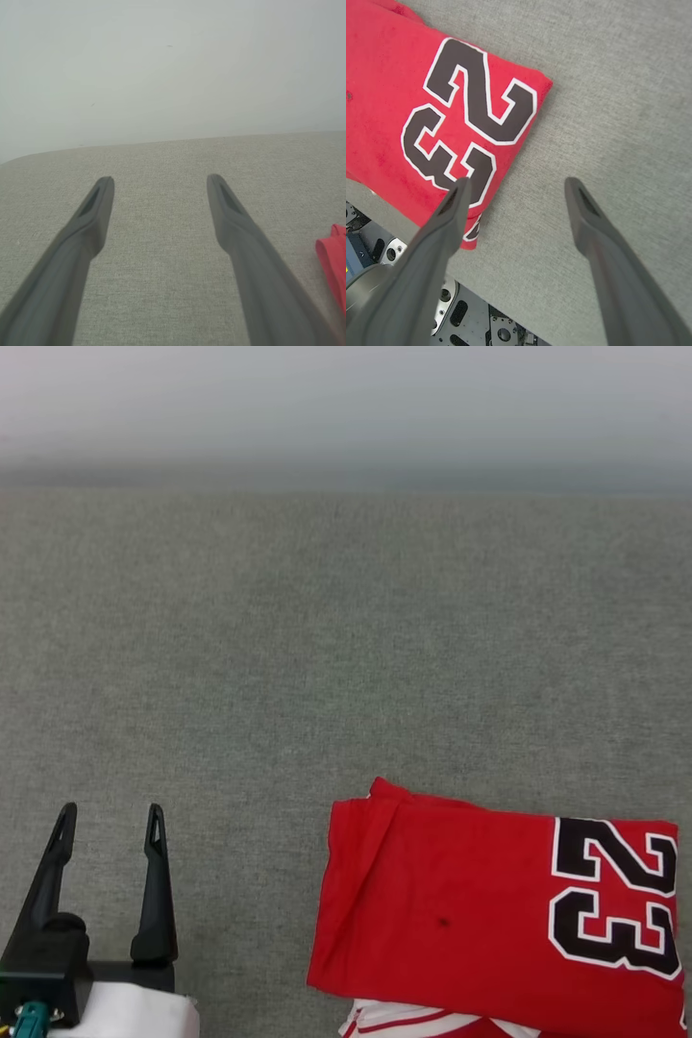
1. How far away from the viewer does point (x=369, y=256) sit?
~52.2 cm
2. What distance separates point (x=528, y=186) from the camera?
~18.0 cm
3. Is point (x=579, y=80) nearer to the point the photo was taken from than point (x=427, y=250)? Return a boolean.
false
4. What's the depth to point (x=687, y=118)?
~14.7 cm
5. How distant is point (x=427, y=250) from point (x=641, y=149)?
~14.2 cm
